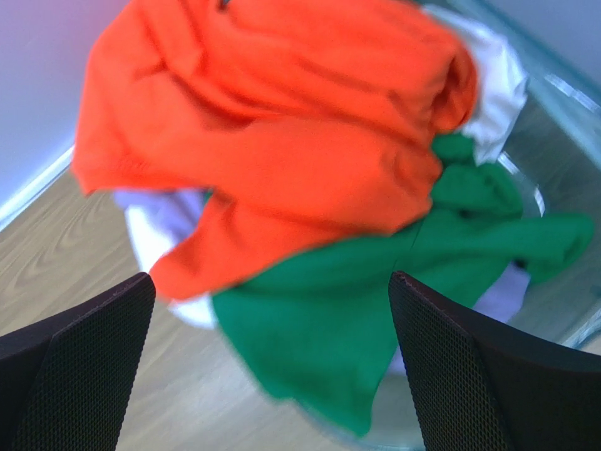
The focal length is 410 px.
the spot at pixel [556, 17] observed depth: 29.1 cm.
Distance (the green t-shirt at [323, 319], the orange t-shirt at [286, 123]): 11.5 cm.
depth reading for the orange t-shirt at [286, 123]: 23.3 cm.
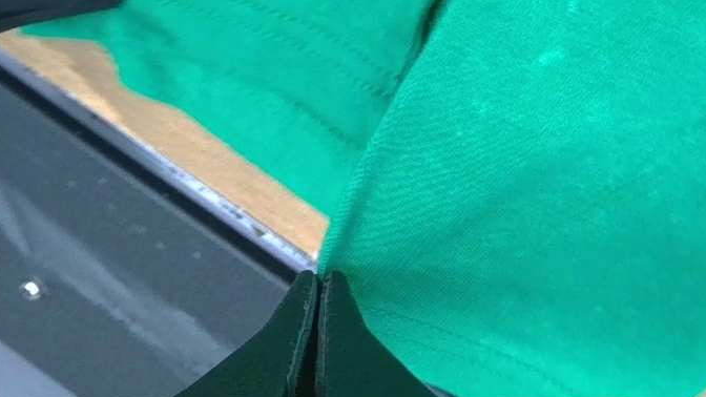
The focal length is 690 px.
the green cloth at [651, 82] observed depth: 15.0 cm.
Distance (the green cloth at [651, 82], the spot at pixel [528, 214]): 4.0 cm.
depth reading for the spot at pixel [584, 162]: 15.9 cm.
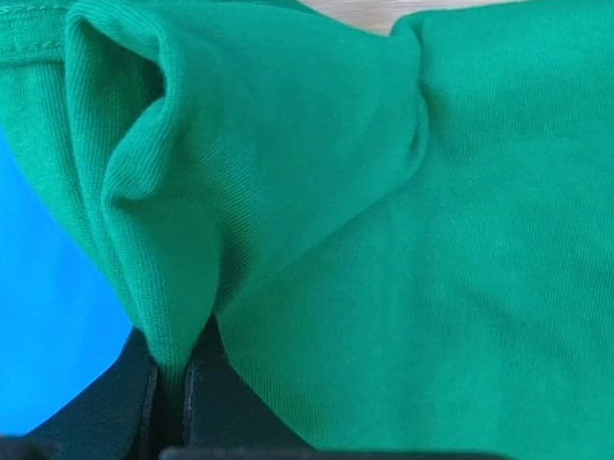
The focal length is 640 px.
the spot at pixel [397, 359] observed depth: 20.8 cm.
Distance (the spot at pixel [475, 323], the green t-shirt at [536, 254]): 2.8 cm.
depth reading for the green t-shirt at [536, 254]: 20.6 cm.
